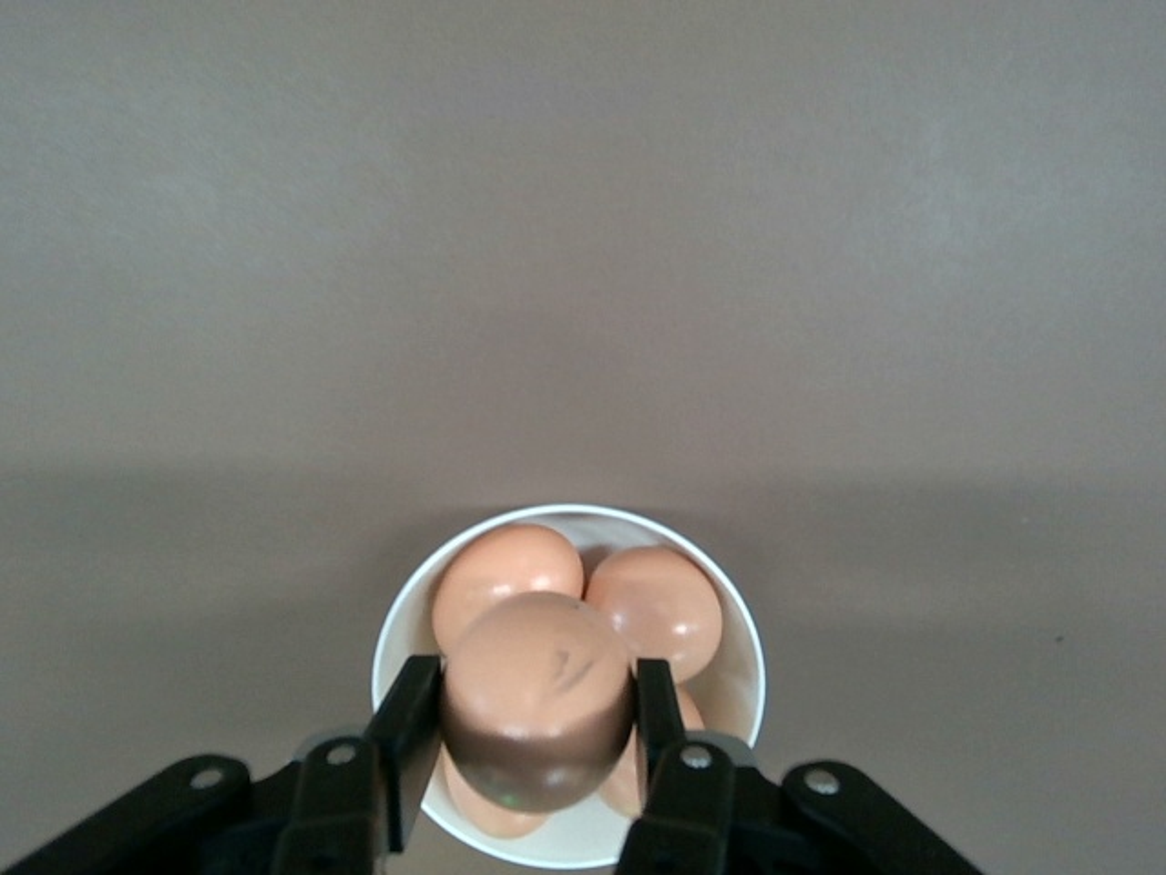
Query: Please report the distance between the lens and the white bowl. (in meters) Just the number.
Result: 0.227
